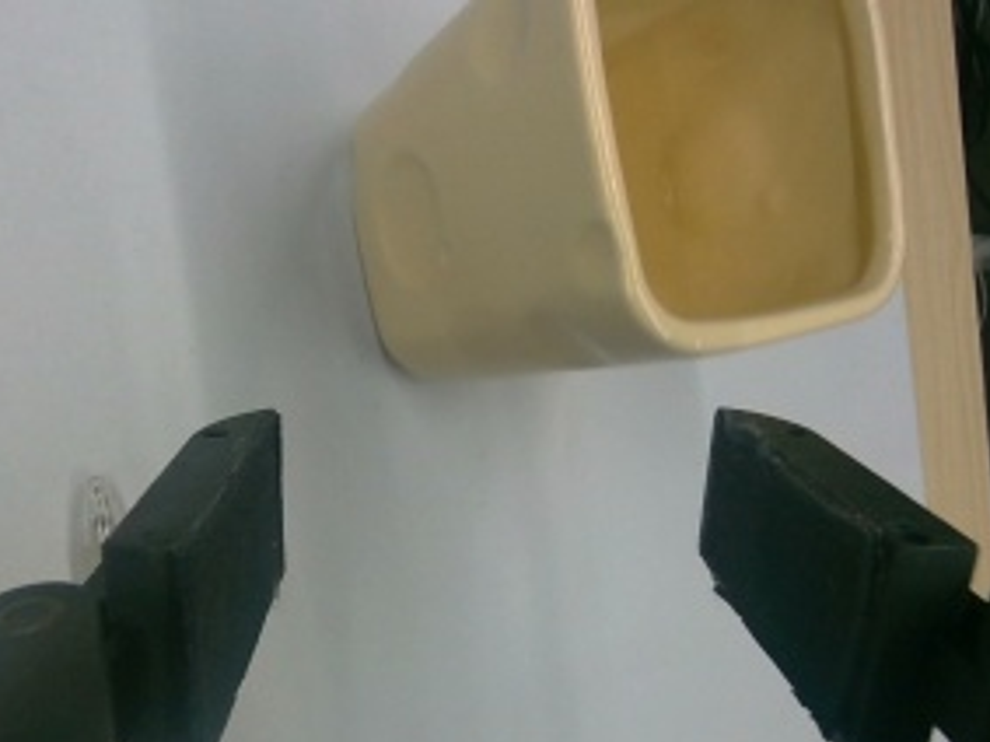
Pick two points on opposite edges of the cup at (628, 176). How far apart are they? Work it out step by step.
Actual span ≈ 12.4 cm
Edge pixels: (358, 198), (891, 155)
Span in the image = sqrt((891 - 358)^2 + (198 - 155)^2) = 535 px
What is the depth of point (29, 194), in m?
0.184
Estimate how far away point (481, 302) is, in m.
0.165
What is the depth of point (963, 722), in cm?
6.6
